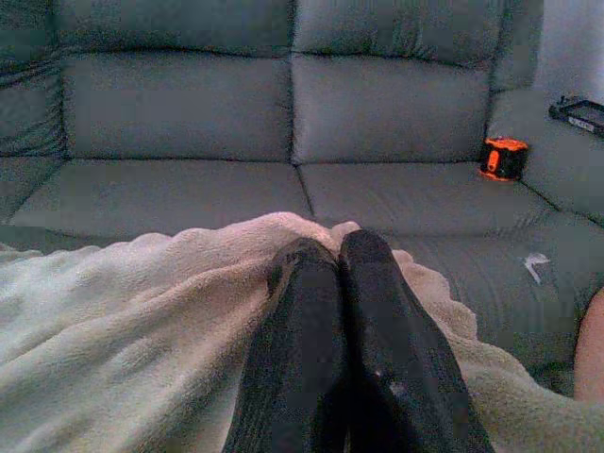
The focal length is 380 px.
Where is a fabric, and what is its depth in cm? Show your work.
Position in the image: (106, 198)
Edge pixels: (28, 198), (305, 198)
Apparent size = 305 - 28 = 277 px
Actual size ≈ 55.6 cm
Distance = focal length * actual size / apparent size = 380 * 55.6 / 277 = 76.3 cm
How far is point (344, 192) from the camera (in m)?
0.853
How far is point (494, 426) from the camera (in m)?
0.077
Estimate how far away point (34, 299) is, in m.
0.121
